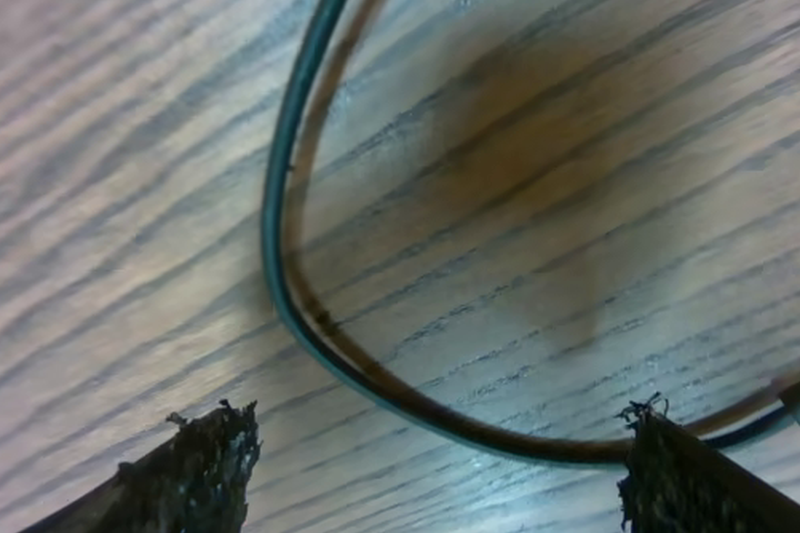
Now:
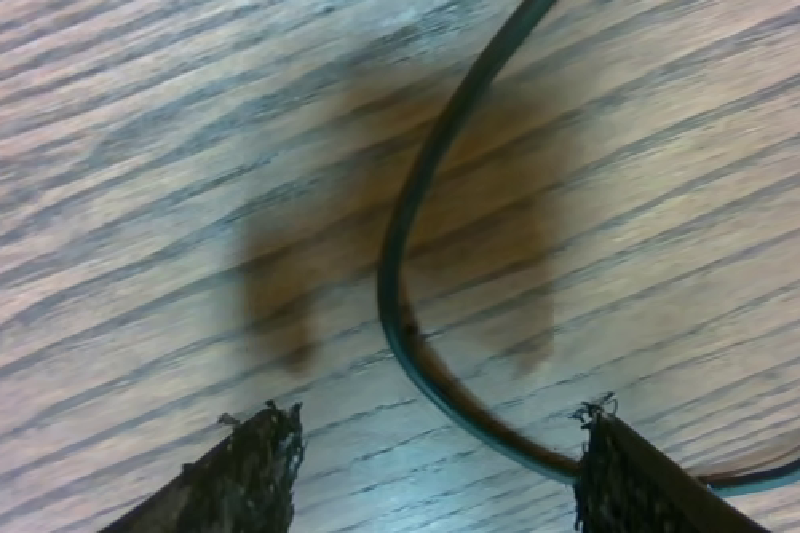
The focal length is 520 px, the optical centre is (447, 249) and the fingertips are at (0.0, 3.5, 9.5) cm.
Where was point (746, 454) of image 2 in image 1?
[693, 419]
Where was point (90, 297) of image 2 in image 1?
[53, 311]
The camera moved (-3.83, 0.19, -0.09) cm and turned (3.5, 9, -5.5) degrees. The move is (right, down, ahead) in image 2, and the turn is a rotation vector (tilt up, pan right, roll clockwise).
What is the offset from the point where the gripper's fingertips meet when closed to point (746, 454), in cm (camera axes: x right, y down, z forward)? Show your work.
Same point in image 1: (693, 419)
Lens distortion: small
Without the rotation = (693, 419) rotated by (-3.5, -9, 5.5) degrees = (586, 463)
Shift in x = 586 - 746 = -160 px
Pixels from centre = 586 - 447 = 139 px
Depth = (focal length * move right - pixels from centre * move ahead) / shift = (520 * (-3.83) - 139 * (-0.09)) / (-160) = (-1991.6 - (-12.51)) / (-160) = -1979.09 / (-160) = 12.4 cm
Right of the camera = (x - centre x) * depth / focal length = (746 - 447) * 12.4 / 520 = 7.1 cm
Down from the camera = (y - centre y) * depth / focal length = (454 - 249) * 12.4 / 520 = 4.9 cm
From the fingertips = (right, down, depth) - fingertips = (7.1, 4.9, 12.4) - (0.0, 3.5, 9.5) = (7.1, 1.4, 2.9) cm
Between the fingers? no
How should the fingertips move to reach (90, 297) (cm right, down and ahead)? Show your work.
Same point in image 1: (53, 311)
Lens distortion: small
Without the rotation = (53, 311) rotated by (-3.5, -9, 5.5) degrees = (-105, 307)
Shift in x = -105 - 90 = -195 px
Pixels from centre = -105 - 447 = -552 px
Depth = (focal length * move right - pixels from centre * move ahead) / shift = (520 * (-3.83) - (-552) * (-0.09)) / (-195) = (-1991.6 - 49.68) / (-195) = -2041.28 / (-195) = 10.5 cm
Right of the camera = (x - centre x) * depth / focal length = (90 - 447) * 10.5 / 520 = -7.2 cm
Down from the camera = (y - centre y) * depth / focal length = (297 - 249) * 10.5 / 520 = 1.0 cm
From the fingertips = (right, down, depth) - fingertips = (-7.2, 1.0, 10.5) - (0.0, 3.5, 9.5) = (-7.2, -2.5, 1.0) cm
Between the fingers? no
